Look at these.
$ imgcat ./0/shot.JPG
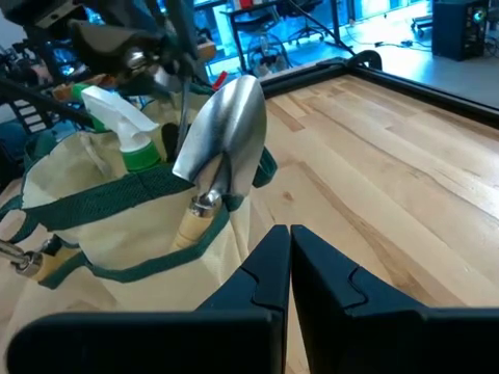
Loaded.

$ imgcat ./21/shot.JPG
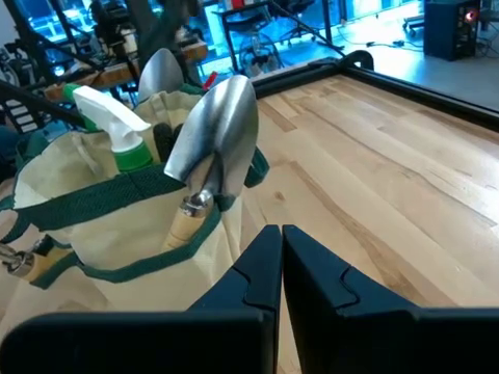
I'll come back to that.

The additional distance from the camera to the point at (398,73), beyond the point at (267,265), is 121 in.
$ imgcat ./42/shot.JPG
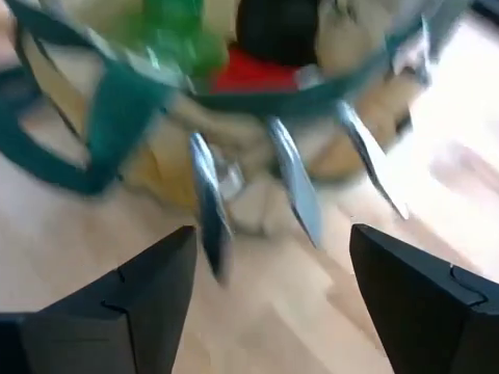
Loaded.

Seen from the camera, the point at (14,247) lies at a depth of 8 in.
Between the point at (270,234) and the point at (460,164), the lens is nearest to the point at (270,234).
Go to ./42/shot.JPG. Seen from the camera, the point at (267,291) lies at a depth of 8 in.
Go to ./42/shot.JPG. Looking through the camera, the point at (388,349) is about 3 in away.
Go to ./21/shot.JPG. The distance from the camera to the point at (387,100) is 22 in.
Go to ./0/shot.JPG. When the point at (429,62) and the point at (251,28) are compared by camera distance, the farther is the point at (251,28).
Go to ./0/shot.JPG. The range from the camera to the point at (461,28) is 113 in.
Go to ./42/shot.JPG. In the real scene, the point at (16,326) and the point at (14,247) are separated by 8 in, point to point.
